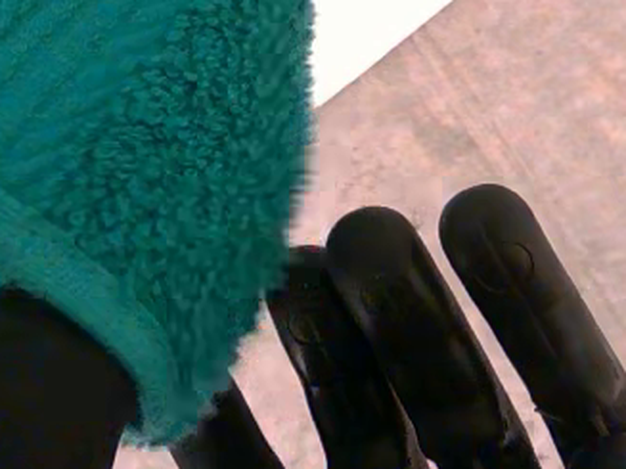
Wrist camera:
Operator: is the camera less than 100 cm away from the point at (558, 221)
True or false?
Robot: true
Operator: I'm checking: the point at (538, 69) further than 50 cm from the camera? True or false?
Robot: true
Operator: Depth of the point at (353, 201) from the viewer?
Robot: 73.6 cm
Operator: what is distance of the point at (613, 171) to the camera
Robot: 62.7 cm
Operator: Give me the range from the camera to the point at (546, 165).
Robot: 65.1 cm
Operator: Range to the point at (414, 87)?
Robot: 70.1 cm
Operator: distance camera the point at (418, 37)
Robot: 69.6 cm
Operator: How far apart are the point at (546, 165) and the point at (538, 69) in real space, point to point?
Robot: 8.3 cm
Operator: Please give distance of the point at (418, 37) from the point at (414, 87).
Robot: 4.6 cm
